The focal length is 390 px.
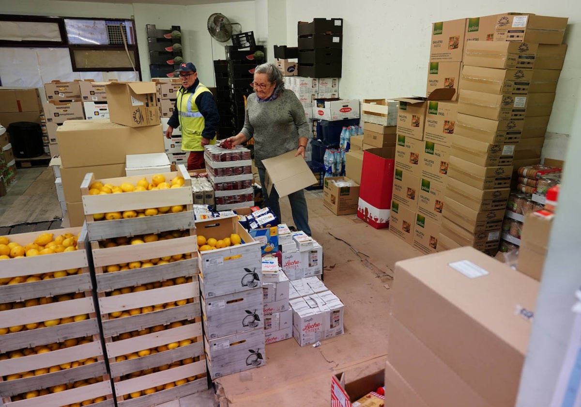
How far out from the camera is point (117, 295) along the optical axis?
184 cm

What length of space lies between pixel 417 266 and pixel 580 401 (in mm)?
465

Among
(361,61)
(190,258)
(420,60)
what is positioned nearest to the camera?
(190,258)

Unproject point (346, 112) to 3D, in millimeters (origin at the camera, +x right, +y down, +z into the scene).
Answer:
(716, -1169, 4938)

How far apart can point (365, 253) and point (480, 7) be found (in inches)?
89.3

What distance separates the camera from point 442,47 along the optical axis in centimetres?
325

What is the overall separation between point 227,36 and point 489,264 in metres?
7.66

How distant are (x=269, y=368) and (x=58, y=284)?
119 cm

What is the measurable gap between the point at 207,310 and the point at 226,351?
0.29 m

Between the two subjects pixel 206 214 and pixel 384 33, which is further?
pixel 384 33

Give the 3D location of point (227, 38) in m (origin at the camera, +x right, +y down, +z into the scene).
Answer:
(-1.24, -3.28, 7.64)

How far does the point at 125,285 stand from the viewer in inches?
72.6

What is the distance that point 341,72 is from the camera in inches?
211

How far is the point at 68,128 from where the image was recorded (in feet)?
7.89

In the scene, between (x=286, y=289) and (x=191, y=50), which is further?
(x=191, y=50)

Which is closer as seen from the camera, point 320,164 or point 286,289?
point 286,289

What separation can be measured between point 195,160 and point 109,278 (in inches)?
99.2

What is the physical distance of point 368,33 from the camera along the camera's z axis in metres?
4.69

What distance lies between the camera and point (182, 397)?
208 cm

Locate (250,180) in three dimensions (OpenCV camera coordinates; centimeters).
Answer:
(-32, -18, 310)

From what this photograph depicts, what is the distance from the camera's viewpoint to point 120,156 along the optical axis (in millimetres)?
2500

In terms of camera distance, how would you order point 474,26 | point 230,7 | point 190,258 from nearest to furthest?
point 190,258 → point 474,26 → point 230,7

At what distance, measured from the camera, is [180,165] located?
2.09 meters
